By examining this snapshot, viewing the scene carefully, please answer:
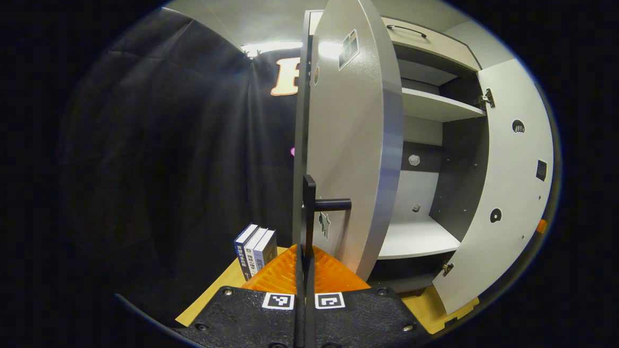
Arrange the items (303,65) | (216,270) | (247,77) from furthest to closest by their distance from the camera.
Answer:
(247,77) > (216,270) > (303,65)

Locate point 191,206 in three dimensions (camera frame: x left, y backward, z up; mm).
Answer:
(496, -584, -157)

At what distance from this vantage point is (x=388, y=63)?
0.254 ft

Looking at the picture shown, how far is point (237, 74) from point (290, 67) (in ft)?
1.001

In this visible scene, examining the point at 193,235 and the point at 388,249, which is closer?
the point at 388,249

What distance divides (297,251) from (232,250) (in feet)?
2.950

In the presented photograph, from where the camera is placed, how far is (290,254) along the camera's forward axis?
4.69 inches

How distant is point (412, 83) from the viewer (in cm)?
46.8

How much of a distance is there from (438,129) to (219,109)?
0.945m

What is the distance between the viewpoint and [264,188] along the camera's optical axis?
91.2 cm

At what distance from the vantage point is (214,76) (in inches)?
22.83

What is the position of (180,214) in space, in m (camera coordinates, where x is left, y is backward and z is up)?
(0.519, -0.523, -0.189)

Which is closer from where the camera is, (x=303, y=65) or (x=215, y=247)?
(x=303, y=65)

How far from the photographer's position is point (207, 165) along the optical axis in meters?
0.660

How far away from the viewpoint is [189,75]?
0.446 meters

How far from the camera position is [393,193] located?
94 millimetres

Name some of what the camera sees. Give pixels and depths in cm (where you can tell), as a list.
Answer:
- grey shoe cabinet (438, 103): 29.2 cm
- yellow tabletop (204, 303)
- handle (406, 30)

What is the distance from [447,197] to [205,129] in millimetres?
1012
